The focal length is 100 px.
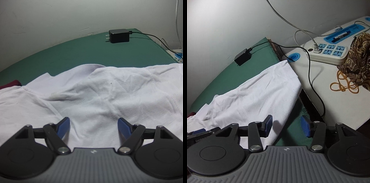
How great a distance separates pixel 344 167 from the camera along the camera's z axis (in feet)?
0.107

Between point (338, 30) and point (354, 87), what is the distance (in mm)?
387

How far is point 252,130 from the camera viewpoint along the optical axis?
0.077m

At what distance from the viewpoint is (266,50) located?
36.9 centimetres

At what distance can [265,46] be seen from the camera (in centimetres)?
40.0

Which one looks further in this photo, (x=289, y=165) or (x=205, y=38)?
(x=205, y=38)

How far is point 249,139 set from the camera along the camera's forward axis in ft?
0.212

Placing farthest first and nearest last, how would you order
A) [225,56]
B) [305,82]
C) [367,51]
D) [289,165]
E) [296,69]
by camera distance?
[225,56], [296,69], [305,82], [367,51], [289,165]

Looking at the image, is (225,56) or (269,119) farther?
(225,56)

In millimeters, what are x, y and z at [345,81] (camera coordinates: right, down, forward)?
(214, -33, 280)

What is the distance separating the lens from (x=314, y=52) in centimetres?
36.7

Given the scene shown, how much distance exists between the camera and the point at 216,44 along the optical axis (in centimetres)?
43.5

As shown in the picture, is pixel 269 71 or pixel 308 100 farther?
pixel 308 100

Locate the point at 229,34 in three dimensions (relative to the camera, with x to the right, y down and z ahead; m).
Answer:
(-0.254, -0.280, 0.423)

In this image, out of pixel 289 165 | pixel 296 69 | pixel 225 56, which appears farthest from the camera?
pixel 225 56

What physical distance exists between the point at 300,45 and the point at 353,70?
35.3 cm

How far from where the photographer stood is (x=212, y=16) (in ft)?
1.054

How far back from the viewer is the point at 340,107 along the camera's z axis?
0.250 metres

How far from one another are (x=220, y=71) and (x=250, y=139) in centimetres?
60.5

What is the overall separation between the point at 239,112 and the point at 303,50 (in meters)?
0.413

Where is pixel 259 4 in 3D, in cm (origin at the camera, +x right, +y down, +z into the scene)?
(-9.9, -40.1, 35.3)

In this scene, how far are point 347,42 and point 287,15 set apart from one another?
322 millimetres

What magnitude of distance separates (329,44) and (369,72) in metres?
0.221
